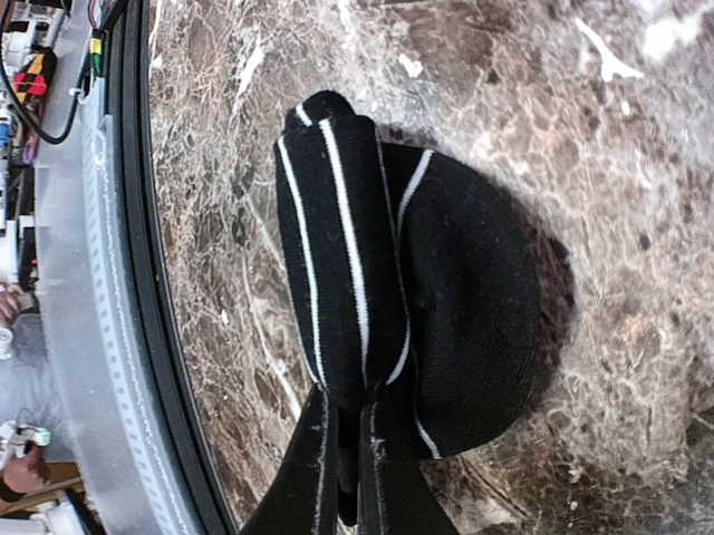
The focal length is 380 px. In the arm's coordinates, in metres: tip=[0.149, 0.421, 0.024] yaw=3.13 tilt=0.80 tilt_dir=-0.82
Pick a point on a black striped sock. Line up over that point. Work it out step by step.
Black striped sock: pixel (446, 301)
Spot straight below the gripper: (351, 404)
Error right in the picture ≈ 0.018 m
Error up in the picture ≈ 0.023 m
Picture right, in the arm's axes = (cos(yaw), sin(yaw)) = (cos(3.13), sin(3.13)) = (-1.000, 0.012)
Picture up, in the arm's axes = (-sin(yaw), cos(yaw)) = (-0.012, -1.000)
Move = error right × picture right + error up × picture up = 0.018 × (-1.000, 0.012) + 0.023 × (-0.012, -1.000) = (-0.018, -0.023) m
Target = tip + move = (0.149, 0.421) + (-0.018, -0.023) = (0.131, 0.398) m
Length of the move = √((-0.018)² + (-0.023)²) = 0.029 m
Lined up before the move (within 0.02 m)? 0.029 ≥ 0.02, so no
